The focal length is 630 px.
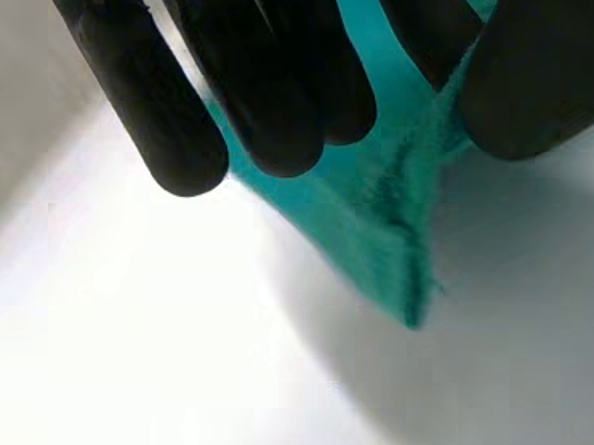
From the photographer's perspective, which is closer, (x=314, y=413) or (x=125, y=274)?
(x=314, y=413)

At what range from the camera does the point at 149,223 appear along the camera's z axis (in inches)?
13.85

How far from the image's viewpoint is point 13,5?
1.970 feet

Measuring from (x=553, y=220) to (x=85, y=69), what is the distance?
0.572 metres

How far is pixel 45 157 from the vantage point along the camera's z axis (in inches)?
25.96

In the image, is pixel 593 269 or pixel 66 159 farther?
pixel 66 159

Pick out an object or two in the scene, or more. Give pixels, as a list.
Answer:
- green cloth (396, 202)

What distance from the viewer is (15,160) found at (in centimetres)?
65.0

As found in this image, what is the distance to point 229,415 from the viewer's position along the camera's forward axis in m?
0.217

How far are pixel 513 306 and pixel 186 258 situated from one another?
0.170 metres

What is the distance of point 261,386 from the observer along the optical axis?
21.3cm

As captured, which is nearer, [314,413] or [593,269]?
[593,269]

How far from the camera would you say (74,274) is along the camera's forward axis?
1.294 ft

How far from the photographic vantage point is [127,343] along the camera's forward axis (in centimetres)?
29.2

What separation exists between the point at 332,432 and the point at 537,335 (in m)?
0.065

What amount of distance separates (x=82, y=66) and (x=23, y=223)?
17.2cm

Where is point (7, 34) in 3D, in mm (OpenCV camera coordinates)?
(-272, -178, 607)

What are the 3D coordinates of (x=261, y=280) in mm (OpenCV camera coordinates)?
(-13, 22, 244)
